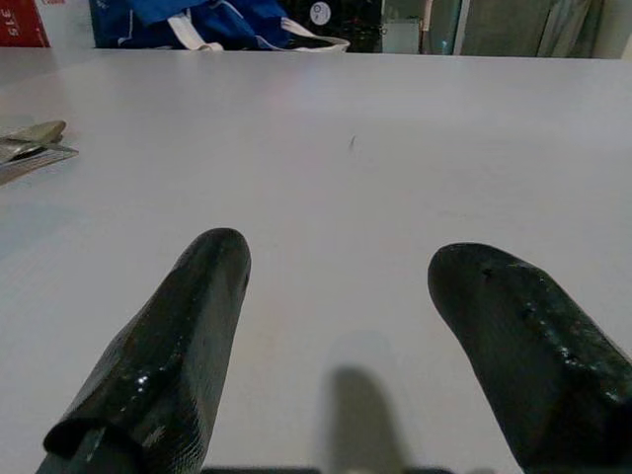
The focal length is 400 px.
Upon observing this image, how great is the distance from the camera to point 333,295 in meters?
0.162

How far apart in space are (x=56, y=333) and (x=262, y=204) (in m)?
0.117

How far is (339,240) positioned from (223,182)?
97 mm

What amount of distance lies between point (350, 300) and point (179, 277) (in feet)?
0.313

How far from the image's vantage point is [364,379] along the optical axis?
12.8 cm

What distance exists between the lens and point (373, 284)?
16.7 centimetres

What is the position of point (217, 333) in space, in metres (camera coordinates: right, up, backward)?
(-0.019, -0.019, -0.076)

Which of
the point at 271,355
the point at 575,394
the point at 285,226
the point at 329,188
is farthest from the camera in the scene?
the point at 329,188

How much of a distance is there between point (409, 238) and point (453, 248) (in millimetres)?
105

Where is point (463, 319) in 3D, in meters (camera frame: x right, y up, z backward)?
(0.034, -0.019, -0.091)

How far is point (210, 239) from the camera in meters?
0.088

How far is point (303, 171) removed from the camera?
0.268 m

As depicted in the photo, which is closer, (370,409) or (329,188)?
(370,409)

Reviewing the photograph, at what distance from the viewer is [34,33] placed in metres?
0.757

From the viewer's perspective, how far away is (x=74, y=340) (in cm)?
14.4

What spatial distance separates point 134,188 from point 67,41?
764 mm

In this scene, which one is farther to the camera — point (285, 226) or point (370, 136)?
point (370, 136)

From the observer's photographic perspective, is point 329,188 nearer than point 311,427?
No

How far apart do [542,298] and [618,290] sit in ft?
0.422

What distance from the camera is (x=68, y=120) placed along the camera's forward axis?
363 mm

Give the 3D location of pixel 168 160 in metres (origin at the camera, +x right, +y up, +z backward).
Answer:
(-0.105, 0.053, -0.285)

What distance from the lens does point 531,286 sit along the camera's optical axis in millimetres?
71

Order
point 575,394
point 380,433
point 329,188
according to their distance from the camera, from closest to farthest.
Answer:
point 575,394
point 380,433
point 329,188
